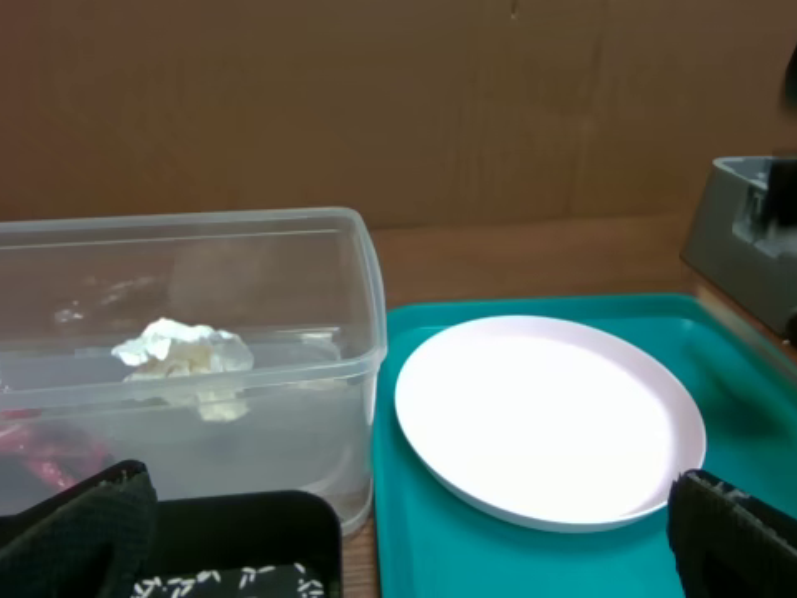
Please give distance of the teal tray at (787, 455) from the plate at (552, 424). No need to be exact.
6 in
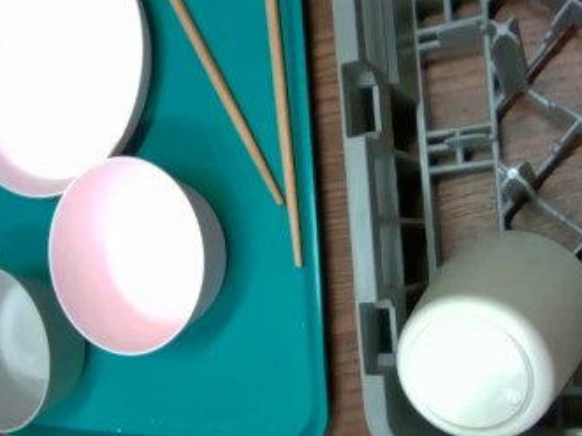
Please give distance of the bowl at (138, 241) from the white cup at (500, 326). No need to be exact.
10 in
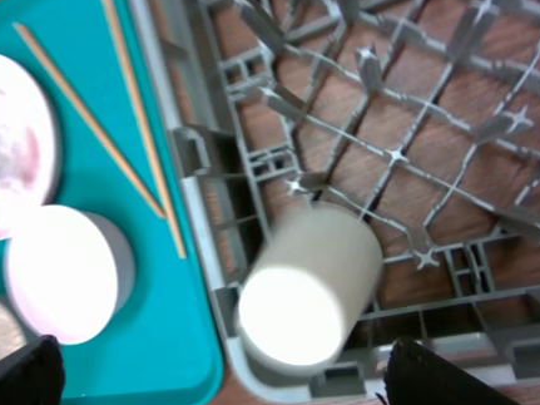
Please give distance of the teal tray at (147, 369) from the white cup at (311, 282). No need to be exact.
9 in
